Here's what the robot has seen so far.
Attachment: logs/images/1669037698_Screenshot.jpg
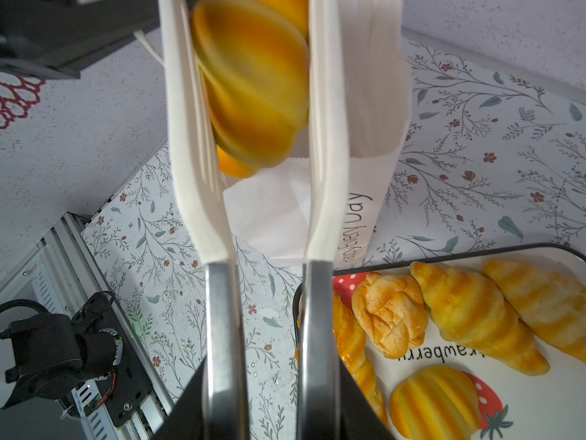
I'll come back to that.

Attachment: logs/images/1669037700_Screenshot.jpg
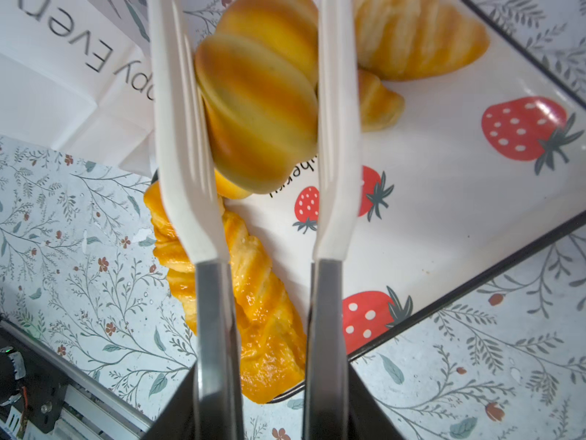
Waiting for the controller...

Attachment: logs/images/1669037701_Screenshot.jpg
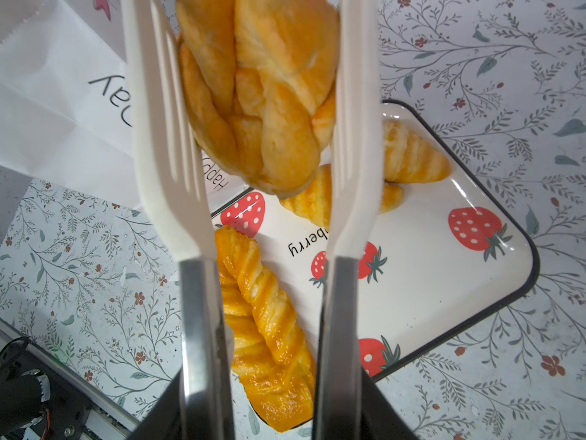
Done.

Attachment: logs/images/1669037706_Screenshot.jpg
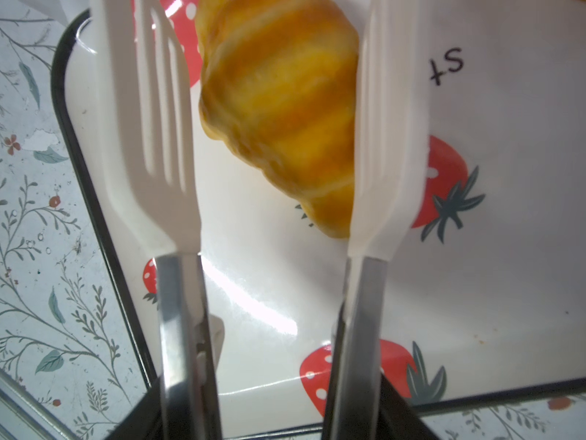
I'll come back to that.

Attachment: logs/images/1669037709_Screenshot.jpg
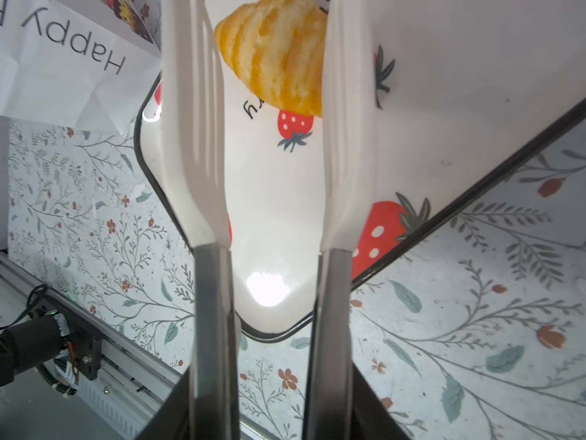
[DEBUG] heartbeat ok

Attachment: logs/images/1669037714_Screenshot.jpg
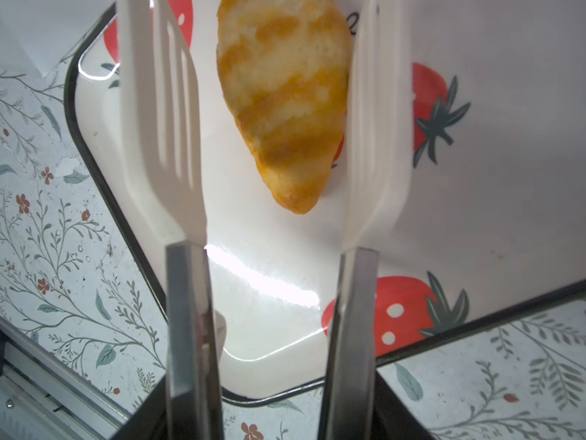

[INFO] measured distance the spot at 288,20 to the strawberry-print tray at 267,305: 151mm.
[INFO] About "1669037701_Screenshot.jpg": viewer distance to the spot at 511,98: 333mm.
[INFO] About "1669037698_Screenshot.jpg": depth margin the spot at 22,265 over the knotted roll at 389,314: 178mm.
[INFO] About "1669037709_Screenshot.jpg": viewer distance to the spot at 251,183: 221mm.
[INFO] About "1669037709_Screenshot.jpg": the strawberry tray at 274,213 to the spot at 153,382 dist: 266mm.
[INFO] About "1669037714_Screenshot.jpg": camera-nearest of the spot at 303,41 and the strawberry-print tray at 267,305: The spot at 303,41.
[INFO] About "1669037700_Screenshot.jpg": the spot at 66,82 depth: 164mm.
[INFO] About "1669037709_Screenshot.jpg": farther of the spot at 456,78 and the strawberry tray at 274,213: The strawberry tray at 274,213.
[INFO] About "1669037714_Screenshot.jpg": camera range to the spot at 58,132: 195mm.
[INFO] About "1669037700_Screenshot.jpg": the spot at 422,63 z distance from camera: 208mm.
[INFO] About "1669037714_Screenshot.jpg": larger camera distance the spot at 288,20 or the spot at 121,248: The spot at 121,248.
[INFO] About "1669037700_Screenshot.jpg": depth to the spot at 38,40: 138mm.
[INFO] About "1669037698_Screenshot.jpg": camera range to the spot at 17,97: 353mm.
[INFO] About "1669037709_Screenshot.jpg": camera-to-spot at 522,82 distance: 149mm.
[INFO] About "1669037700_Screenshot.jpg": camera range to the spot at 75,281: 317mm.
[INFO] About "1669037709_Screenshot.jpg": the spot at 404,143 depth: 174mm.
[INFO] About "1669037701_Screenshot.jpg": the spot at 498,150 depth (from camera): 324mm.
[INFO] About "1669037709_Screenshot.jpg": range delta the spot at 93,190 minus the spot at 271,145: 115mm.
